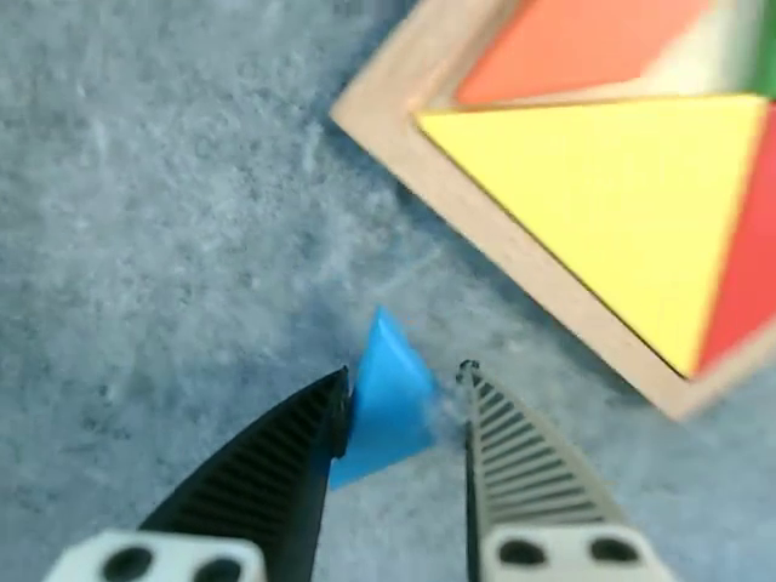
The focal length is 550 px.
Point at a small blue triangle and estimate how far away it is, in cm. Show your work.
Location: (386, 418)
Edges: (353, 397), (429, 418)
Apparent size = sqrt((429 - 353)**2 + (418 - 397)**2) = 79 px
True size ~ 1.8 cm
Distance from the camera = focal length * true size / apparent size = 550 * 1.8 / 79 = 12.5 cm
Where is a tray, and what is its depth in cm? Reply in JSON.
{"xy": [509, 249], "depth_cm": 12.1}
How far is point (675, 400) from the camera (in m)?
0.146
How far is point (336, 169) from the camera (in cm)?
12.0
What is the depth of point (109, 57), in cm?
10.7
